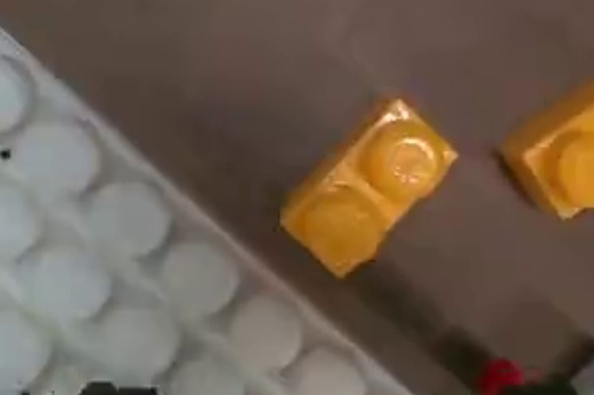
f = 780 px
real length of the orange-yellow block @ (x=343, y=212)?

About 5.9 cm.

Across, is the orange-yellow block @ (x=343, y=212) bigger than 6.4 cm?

Nope.

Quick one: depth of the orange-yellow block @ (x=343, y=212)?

About 26.2 cm.

